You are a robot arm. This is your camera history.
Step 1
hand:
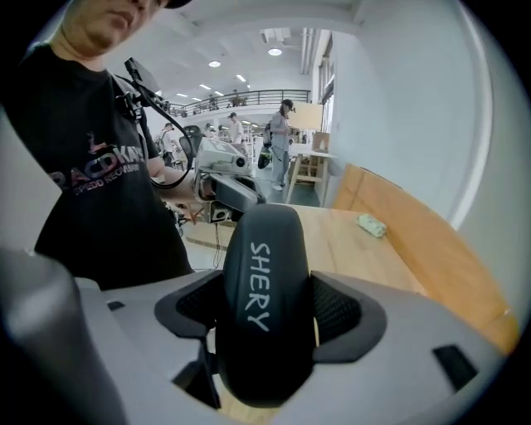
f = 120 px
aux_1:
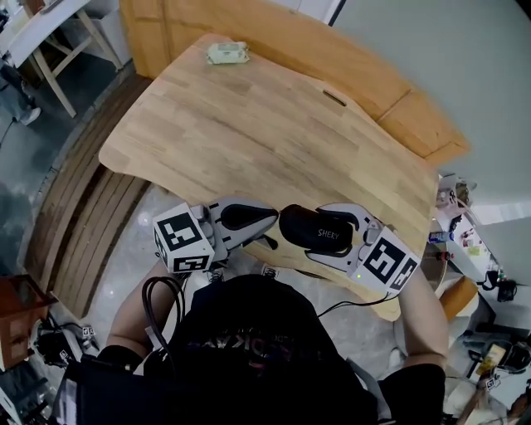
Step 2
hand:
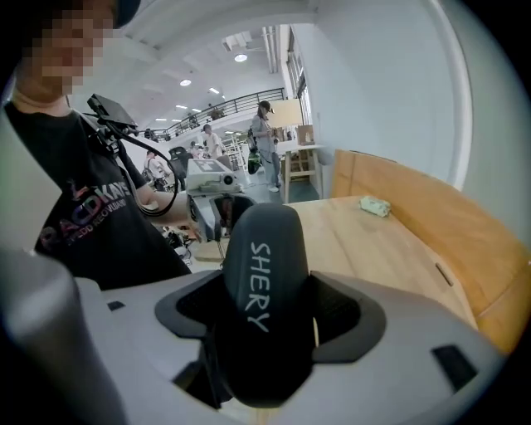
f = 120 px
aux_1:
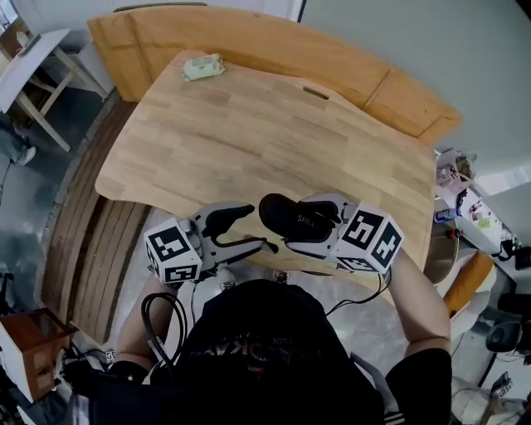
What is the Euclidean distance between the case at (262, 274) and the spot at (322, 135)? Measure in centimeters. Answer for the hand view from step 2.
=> 215.0
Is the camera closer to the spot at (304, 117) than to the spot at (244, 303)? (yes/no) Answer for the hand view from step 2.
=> no
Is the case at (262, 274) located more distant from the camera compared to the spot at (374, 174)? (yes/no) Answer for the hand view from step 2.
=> no
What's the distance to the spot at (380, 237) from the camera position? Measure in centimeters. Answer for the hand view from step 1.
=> 54.1
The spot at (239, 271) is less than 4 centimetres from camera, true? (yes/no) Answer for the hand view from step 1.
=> no
